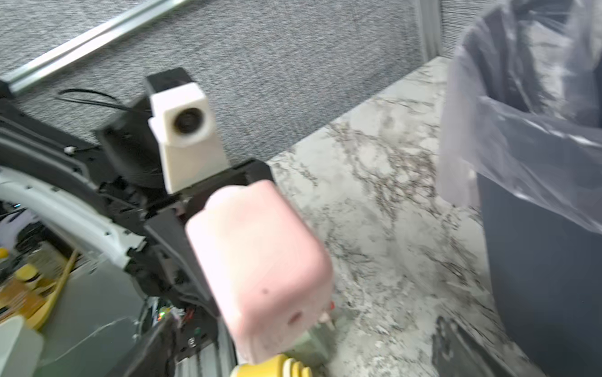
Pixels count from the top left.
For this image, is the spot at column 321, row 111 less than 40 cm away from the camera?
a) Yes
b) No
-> b) No
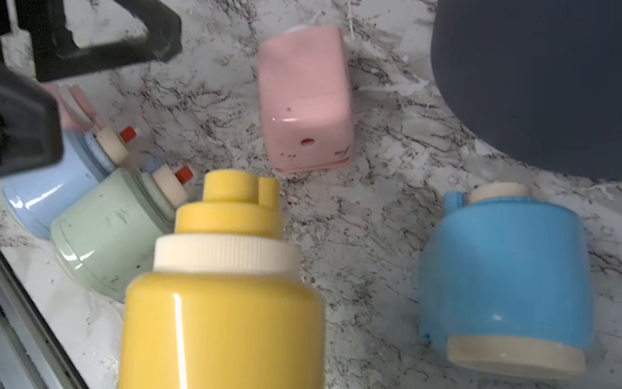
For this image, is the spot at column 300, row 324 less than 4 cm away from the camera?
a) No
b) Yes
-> a) No
